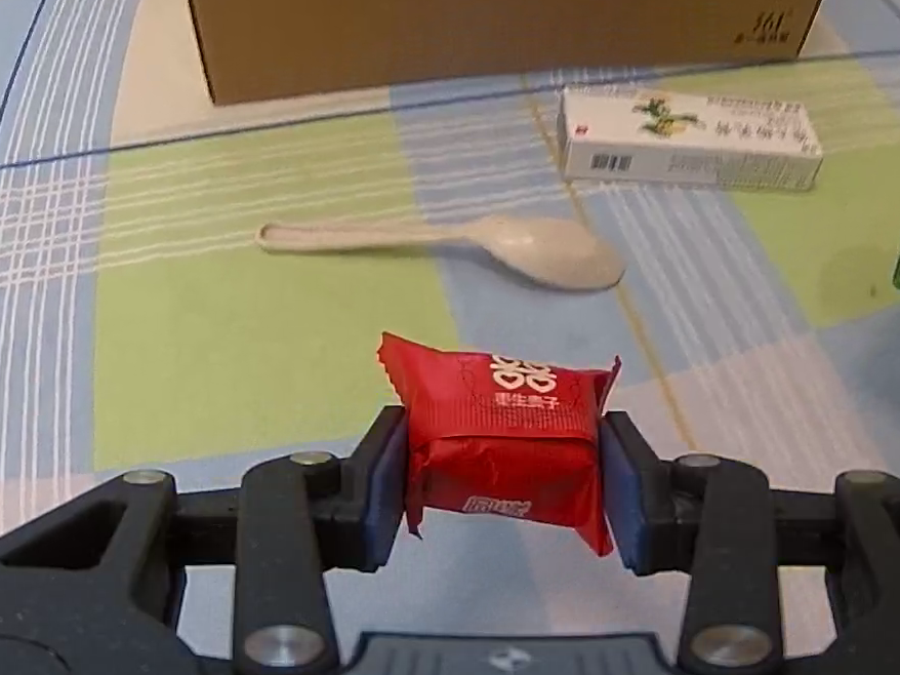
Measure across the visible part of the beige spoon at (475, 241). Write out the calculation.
Real size ~ 12.9 cm
Endpoints: (322, 222), (623, 261)
Size in the image = sqrt((623 - 322)**2 + (261 - 222)**2) = 304 px
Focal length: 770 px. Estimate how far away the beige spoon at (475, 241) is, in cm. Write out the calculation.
Depth = focal length * real size / size in the image = 770 * 12.9 / 304 = 32.7 cm
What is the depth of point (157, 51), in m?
0.389
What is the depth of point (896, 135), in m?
0.402
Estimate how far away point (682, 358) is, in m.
0.297
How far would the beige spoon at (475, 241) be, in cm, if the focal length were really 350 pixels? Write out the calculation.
Depth = focal length * real size / size in the image = 350 * 12.9 / 304 = 14.9 cm
